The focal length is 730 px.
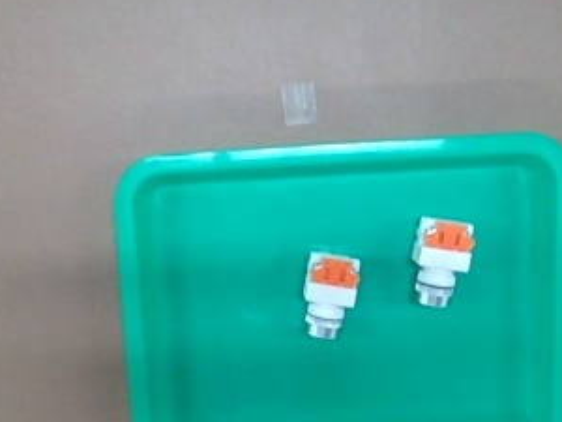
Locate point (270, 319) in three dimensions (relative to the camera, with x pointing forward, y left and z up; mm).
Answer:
(566, 9, -85)

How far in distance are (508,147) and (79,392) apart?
14.77 inches

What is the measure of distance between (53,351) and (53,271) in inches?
2.60

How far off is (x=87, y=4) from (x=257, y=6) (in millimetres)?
126

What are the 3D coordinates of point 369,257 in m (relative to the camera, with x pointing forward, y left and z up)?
(0.564, -0.066, -0.036)

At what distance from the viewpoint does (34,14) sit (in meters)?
0.535

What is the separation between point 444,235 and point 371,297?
2.97 inches

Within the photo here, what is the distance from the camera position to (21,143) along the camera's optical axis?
544mm

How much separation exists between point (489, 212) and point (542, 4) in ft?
0.500

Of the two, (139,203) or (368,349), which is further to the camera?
(368,349)

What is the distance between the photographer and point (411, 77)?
55.0 centimetres

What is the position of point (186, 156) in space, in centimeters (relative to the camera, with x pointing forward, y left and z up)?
(52.5, 6.9, 3.9)

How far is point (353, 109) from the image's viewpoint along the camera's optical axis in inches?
21.72

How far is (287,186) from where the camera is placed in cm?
55.6

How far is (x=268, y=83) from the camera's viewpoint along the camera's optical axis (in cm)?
54.7

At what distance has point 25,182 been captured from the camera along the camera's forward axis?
547 millimetres

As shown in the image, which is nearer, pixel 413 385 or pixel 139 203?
pixel 139 203

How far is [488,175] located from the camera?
56.1 cm

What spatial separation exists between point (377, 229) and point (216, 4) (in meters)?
0.206

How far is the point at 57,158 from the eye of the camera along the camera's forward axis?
0.546 metres
